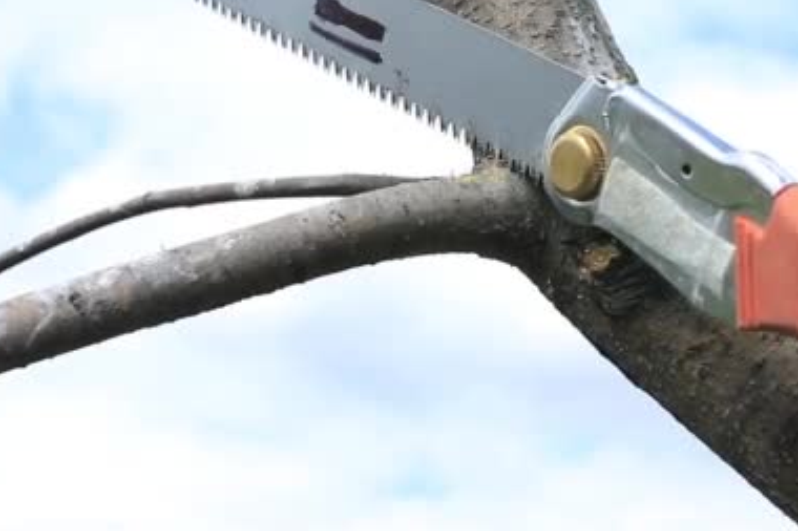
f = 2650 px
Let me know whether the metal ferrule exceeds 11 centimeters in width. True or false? false
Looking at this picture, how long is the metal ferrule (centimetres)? Around 9.2 centimeters long.
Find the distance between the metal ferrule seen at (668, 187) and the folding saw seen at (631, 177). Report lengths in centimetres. Looks like 1.9 centimeters.
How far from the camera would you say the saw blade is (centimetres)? It's roughly 103.5 centimeters from the lens.
